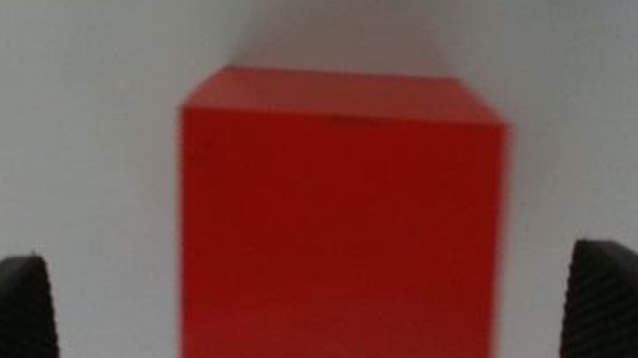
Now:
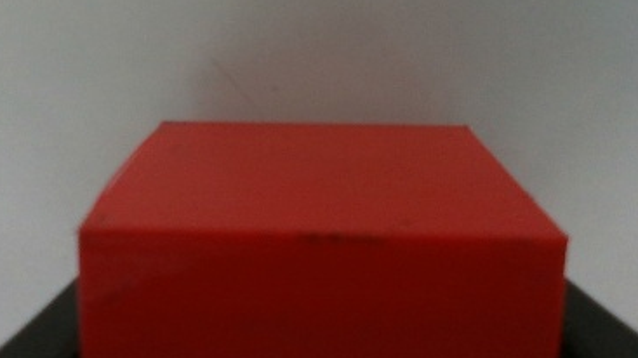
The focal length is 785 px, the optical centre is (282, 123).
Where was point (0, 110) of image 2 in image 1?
out of view
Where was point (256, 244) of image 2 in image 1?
moved
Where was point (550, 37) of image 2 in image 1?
out of view
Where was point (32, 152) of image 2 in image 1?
out of view
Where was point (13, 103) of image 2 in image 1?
out of view
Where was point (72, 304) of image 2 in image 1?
on the gripper
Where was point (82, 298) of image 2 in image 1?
on the gripper
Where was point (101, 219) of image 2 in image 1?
on the gripper
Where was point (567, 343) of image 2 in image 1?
on the gripper
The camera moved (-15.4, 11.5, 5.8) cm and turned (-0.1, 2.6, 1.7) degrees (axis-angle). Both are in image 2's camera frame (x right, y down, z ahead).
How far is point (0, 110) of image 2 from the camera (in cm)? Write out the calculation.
Same point in image 1: out of view, so can't triangulate
Estimated depth ~ 12.7 cm
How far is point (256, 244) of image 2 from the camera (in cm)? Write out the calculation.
Same point in image 1: it moved, so can't triangulate
Estimated depth ~ 8.2 cm
